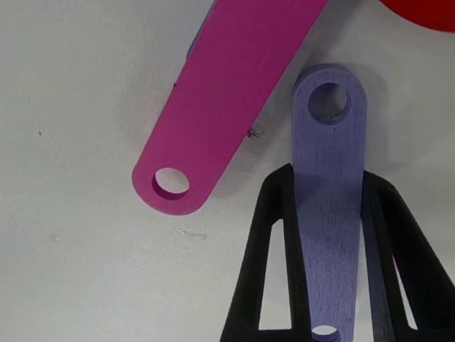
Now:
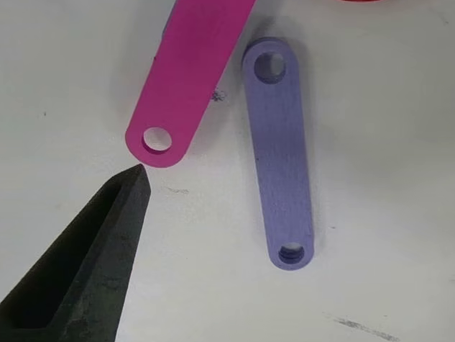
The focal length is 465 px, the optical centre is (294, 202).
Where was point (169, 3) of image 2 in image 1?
[201, 12]
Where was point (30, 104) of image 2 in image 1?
[23, 120]
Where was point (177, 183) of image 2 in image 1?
[195, 227]
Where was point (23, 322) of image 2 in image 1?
on the gripper
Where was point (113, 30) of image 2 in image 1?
[128, 41]
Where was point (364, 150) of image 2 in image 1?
[428, 211]
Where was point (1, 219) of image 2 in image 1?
out of view
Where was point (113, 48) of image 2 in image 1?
[126, 63]
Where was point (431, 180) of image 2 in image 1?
out of view
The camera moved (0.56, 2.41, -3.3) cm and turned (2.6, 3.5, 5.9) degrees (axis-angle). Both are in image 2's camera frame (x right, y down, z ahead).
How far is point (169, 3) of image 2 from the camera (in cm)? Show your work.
Same point in image 1: (201, 12)
Lens distortion: small
With the camera's turn undone = (201, 12) rotated by (-2.6, -3.5, -5.9) degrees = (155, 45)
Disparity in y = 45 - 3 = 42 px
Pixels from centre = 45 - 202 = -157 px
Depth = (focal length × move down - pixels from centre × move ahead) / disparity = (465 × 2.41 - (-157) × (-3.3)) / 42 = (1120.65 - 518.1) / 42 = 602.55 / 42 = 14.3 cm
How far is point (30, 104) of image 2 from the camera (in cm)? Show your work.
Same point in image 1: (23, 120)
Lens distortion: small
With the camera's turn undone = (23, 120) rotated by (-2.6, -3.5, -5.9) degrees = (-21, 169)
Disparity in y = 169 - 104 = 65 px
Pixels from centre = 169 - 202 = -33 px
Depth = (focal length × move down - pixels from centre × move ahead) / disparity = (465 × 2.41 - (-33) × (-3.3)) / 65 = (1120.65 - 108.9) / 65 = 1011.75 / 65 = 15.6 cm
